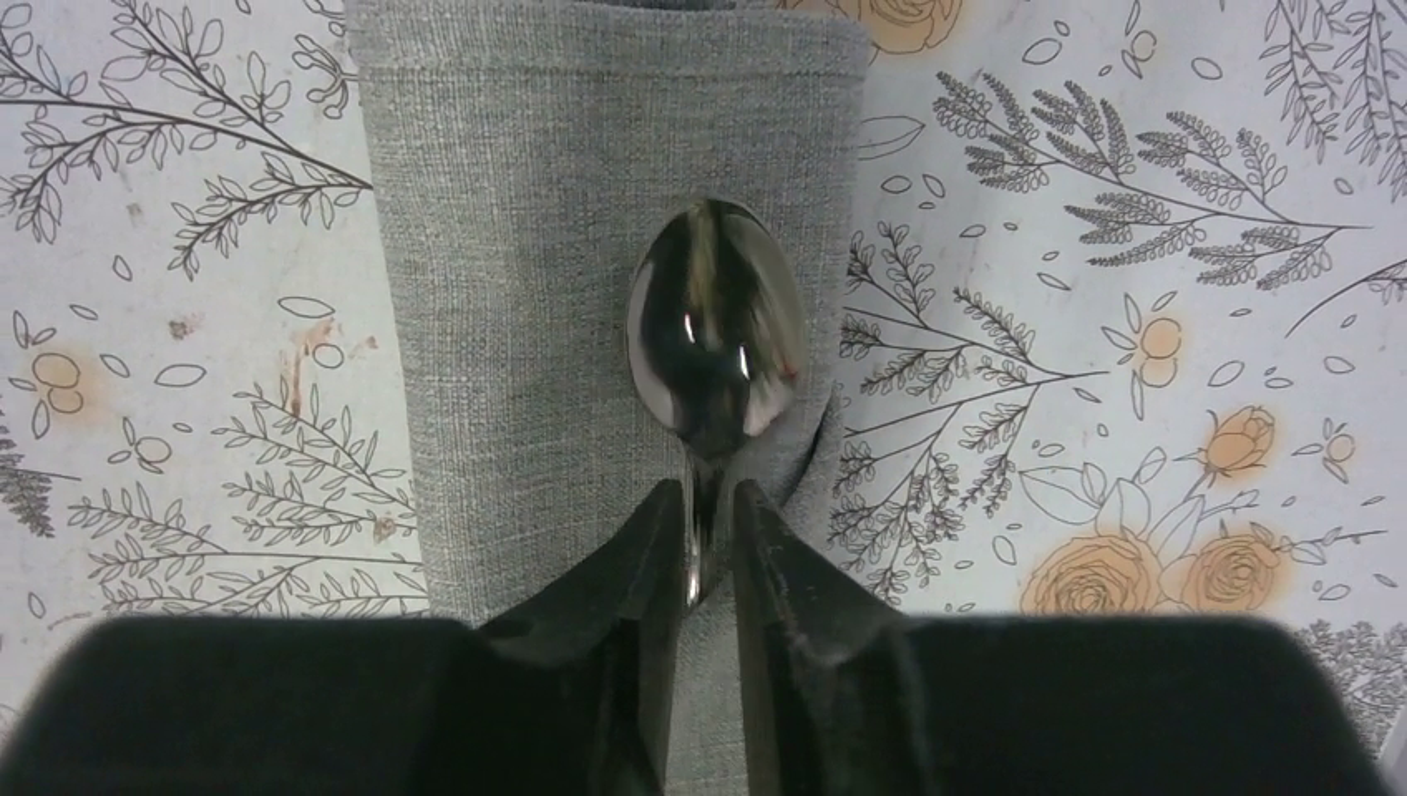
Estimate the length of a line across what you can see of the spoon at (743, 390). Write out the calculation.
Physical size ≈ 2.8 cm
Edge pixels: (653, 413), (801, 377)
Apparent size = √((801 - 653)² + (413 - 377)²) = 152 px
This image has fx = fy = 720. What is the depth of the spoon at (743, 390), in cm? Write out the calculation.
Distance = focal length × physical size / apparent size = 720 × 2.8 / 152 = 13.3 cm
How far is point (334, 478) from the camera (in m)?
0.164
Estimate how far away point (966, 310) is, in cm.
16.9
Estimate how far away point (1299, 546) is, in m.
0.196
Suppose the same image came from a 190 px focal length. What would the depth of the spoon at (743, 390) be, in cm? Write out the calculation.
Distance = focal length × physical size / apparent size = 190 × 2.8 / 152 = 3.5 cm
